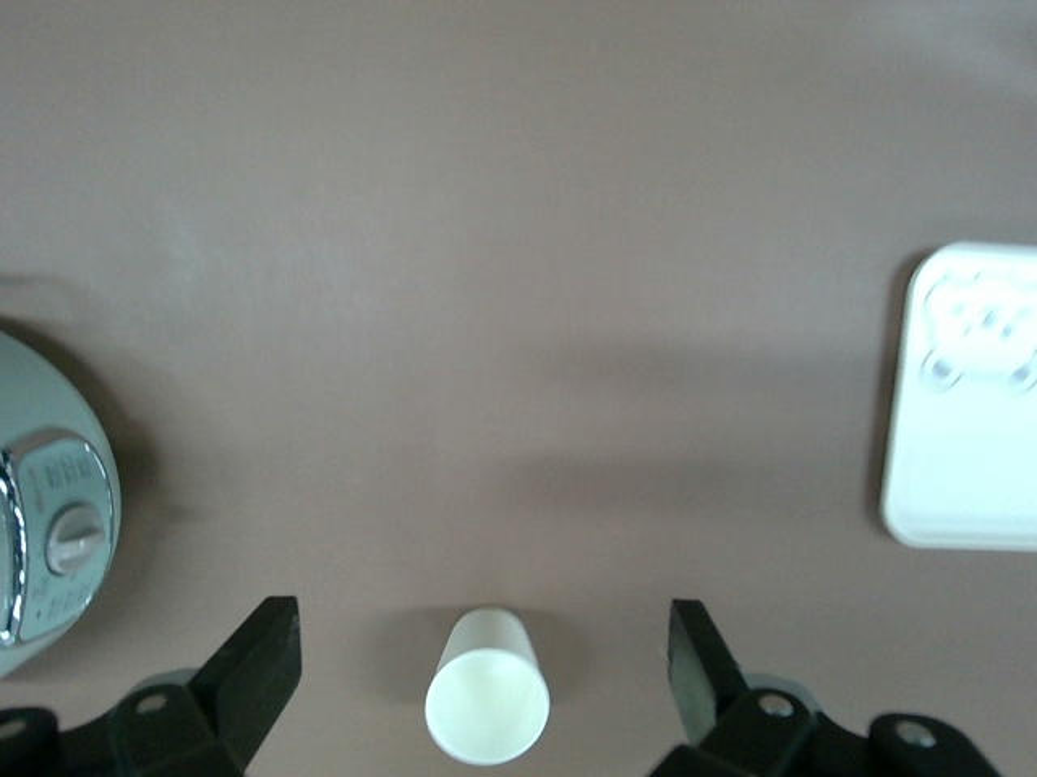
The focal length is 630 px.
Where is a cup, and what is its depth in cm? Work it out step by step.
Location: (485, 709)
Edge pixels: (438, 667), (547, 711)
Apparent size = sqrt((547 - 438)**2 + (711 - 667)**2) = 118 px
Real size ~ 7.3 cm
Depth = focal length * real size / apparent size = 630 * 7.3 / 118 = 39.0 cm
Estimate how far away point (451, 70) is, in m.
0.421
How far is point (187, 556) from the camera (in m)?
0.449
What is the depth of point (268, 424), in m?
0.441
